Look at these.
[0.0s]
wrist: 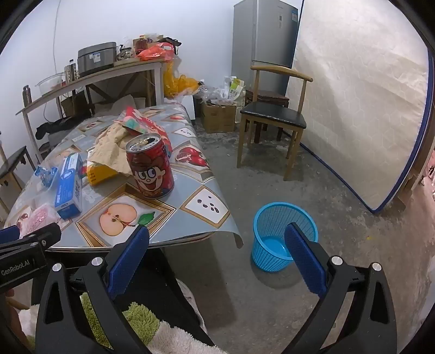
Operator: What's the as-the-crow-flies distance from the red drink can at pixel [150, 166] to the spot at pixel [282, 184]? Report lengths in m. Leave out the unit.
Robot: 0.987
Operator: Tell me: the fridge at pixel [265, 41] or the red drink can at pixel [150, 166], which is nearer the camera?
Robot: red drink can
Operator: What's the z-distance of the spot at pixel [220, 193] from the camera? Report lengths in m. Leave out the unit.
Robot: 0.303
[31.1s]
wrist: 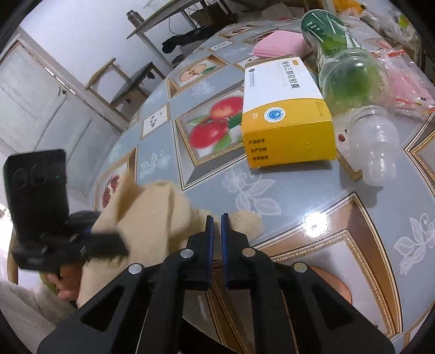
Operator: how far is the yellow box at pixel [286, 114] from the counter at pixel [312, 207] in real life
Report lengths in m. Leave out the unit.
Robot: 0.070
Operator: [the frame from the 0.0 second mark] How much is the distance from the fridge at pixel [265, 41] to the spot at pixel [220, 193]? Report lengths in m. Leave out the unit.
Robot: 1.845
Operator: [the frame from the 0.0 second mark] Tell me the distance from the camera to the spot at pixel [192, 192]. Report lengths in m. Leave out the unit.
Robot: 0.274
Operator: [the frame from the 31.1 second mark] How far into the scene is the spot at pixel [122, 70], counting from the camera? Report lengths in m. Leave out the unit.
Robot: 1.127
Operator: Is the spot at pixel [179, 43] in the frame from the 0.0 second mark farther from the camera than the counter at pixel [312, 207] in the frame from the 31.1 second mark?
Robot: Yes.
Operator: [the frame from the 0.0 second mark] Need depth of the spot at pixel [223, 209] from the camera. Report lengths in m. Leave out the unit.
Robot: 0.264
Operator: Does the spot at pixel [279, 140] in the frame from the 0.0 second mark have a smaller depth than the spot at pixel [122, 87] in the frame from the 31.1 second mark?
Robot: No.
